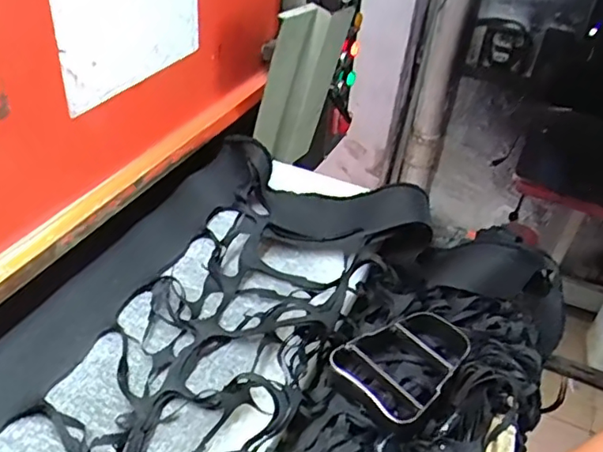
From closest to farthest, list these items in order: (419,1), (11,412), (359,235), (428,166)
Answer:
(11,412)
(359,235)
(419,1)
(428,166)

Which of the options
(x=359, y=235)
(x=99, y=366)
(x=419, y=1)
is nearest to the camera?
(x=99, y=366)

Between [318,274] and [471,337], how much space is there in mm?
190

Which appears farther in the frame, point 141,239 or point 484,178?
point 484,178

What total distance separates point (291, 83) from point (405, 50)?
92.1cm

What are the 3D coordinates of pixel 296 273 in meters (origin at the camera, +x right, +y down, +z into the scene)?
(-0.006, 0.057, 0.700)

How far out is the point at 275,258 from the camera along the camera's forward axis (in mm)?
708

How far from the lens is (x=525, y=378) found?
586mm

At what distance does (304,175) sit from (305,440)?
0.46 meters

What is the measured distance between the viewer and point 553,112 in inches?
64.75

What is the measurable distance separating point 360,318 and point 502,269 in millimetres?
182

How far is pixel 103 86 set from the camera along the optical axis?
60.1cm

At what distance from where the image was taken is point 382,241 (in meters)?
0.71

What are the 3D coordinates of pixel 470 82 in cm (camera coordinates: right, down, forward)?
(52.6, -44.6, 179.5)

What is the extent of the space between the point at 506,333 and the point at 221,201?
0.39 m

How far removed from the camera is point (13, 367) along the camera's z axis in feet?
1.79

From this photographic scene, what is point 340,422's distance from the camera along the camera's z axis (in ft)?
1.74

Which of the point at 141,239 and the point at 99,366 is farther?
the point at 141,239

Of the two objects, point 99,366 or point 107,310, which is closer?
point 99,366

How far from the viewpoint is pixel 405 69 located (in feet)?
5.78

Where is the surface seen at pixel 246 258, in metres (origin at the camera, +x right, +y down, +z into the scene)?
(-0.066, 0.039, 0.691)

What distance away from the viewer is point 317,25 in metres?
0.83

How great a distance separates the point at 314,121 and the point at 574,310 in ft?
4.62
